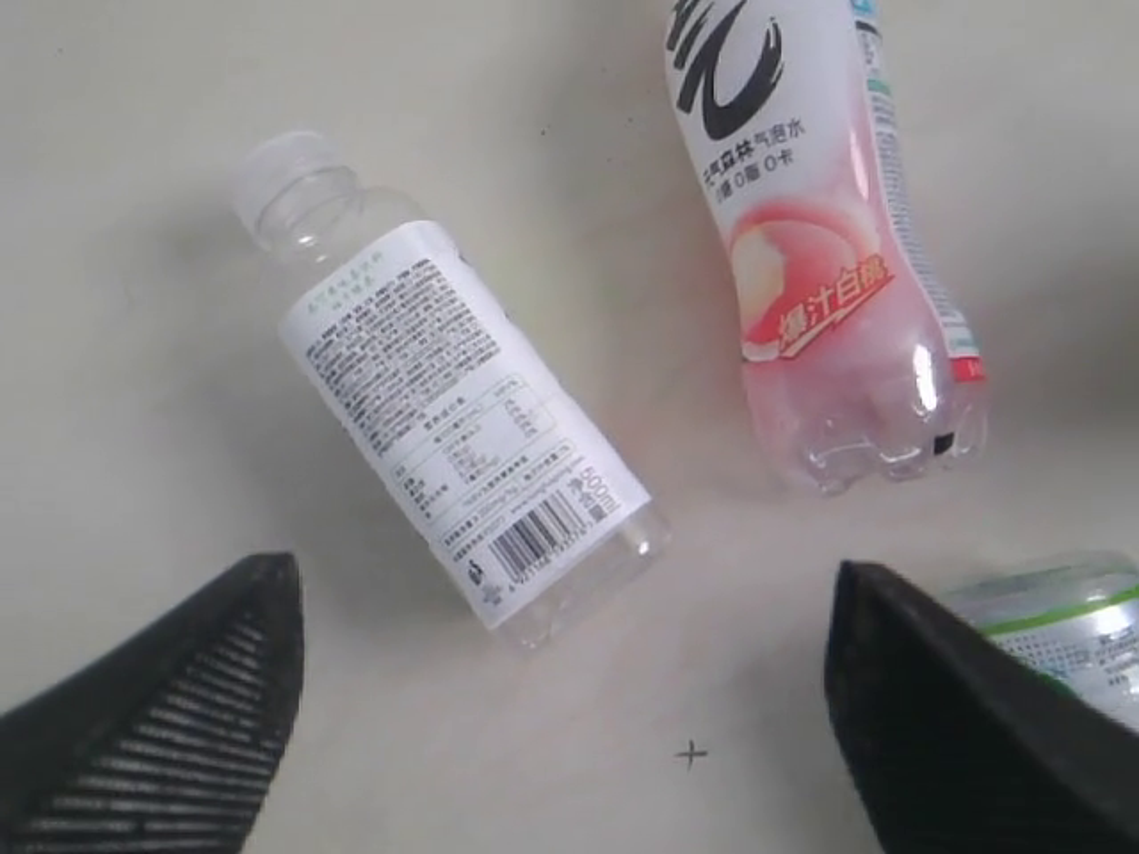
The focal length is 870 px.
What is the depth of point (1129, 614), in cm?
22.4
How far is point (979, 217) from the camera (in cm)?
30.8
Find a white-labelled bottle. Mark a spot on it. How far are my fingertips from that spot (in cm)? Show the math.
Where the fingertips would meet: pixel (577, 620), depth ≈ 12.0 cm
White-labelled bottle: pixel (516, 490), depth ≈ 24.4 cm
Forward = object depth - fingertip depth = 24.4 - 12.0 = 12.4 cm
Right of the fingertips ≈ -1.5 cm
Down from the fingertips ≈ -0.3 cm
Straight-line distance = sqrt(forward^2 + right^2 + down^2) = sqrt(12.4^2 + (-1.5)^2 + (-0.3)^2) = 12.5 cm
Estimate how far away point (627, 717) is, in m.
0.292
